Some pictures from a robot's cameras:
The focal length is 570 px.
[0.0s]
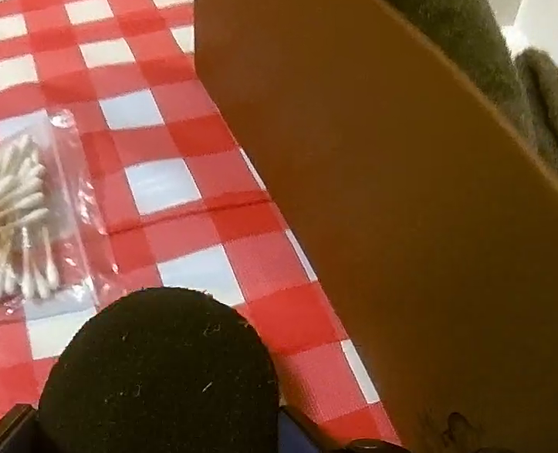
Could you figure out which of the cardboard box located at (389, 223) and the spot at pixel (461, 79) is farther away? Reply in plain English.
Of the cardboard box located at (389, 223) and the spot at pixel (461, 79), the one with the larger depth is the cardboard box located at (389, 223).

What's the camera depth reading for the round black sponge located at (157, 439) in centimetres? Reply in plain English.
The image puts the round black sponge located at (157, 439) at a depth of 12 centimetres.

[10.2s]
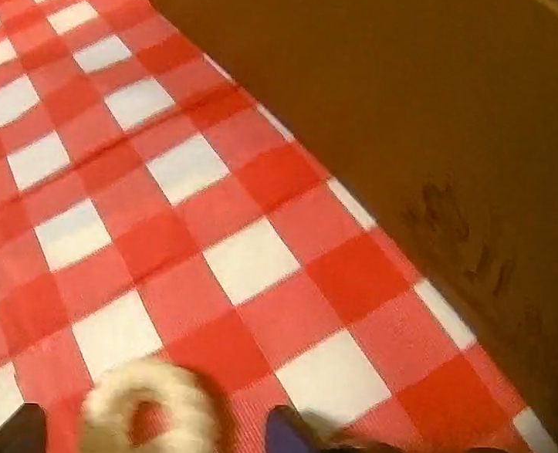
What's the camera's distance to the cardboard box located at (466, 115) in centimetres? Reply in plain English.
The camera is separated from the cardboard box located at (466, 115) by 12 centimetres.

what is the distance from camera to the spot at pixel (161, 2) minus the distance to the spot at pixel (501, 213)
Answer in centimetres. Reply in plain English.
Taking the spot at pixel (501, 213) as the reference, the spot at pixel (161, 2) is farther away by 16 centimetres.

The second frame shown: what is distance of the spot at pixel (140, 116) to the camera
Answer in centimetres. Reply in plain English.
The distance from the camera to the spot at pixel (140, 116) is 26 centimetres.

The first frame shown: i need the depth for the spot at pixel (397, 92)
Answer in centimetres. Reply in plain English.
The distance between the camera and the spot at pixel (397, 92) comes out to 14 centimetres.

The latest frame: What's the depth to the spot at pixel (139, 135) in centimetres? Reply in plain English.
The depth at the spot at pixel (139, 135) is 25 centimetres.

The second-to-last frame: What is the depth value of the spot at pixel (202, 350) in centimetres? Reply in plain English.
The image puts the spot at pixel (202, 350) at a depth of 13 centimetres.

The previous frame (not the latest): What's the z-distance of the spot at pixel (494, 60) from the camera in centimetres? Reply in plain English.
The range from the camera to the spot at pixel (494, 60) is 15 centimetres.

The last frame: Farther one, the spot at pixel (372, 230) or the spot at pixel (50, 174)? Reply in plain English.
In terms of distance to the camera, between the spot at pixel (372, 230) and the spot at pixel (50, 174) the larger belongs to the spot at pixel (50, 174).

